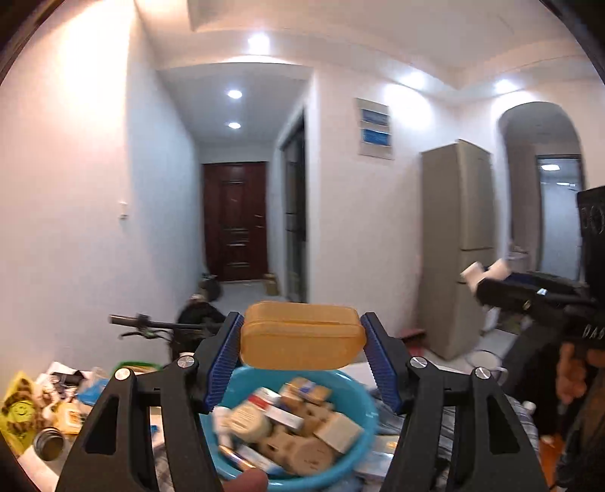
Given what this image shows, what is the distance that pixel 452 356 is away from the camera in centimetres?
156.7

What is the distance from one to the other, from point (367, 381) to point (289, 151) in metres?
2.825

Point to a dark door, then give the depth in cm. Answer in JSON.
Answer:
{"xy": [235, 219], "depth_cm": 394.8}

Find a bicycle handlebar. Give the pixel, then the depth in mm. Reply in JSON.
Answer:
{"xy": [151, 324], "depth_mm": 656}

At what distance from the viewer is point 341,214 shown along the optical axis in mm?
1625

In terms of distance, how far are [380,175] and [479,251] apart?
1.003 m

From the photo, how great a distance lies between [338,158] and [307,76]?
83.2 cm

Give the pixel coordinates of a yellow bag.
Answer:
[19, 409]

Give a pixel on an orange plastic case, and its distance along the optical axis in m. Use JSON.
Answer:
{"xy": [303, 337], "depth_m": 0.096}

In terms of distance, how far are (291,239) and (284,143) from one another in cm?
128.1

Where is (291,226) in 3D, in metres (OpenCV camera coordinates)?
(-0.129, -0.360, 2.895)

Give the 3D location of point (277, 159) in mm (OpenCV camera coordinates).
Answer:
(-358, -1408, 3210)

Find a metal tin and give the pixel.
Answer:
(47, 449)

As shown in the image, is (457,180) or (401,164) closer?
(457,180)

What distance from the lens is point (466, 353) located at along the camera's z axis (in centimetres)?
159.4

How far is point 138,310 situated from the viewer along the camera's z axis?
3.810 feet

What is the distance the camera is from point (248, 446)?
312 millimetres

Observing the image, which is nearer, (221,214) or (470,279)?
(470,279)

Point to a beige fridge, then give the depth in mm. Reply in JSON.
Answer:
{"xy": [458, 245], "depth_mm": 1438}

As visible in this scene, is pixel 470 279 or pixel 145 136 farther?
pixel 145 136

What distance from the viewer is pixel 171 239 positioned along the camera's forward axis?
203.2 cm

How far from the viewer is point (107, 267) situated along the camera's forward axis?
33.67 inches

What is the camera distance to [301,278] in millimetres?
2668
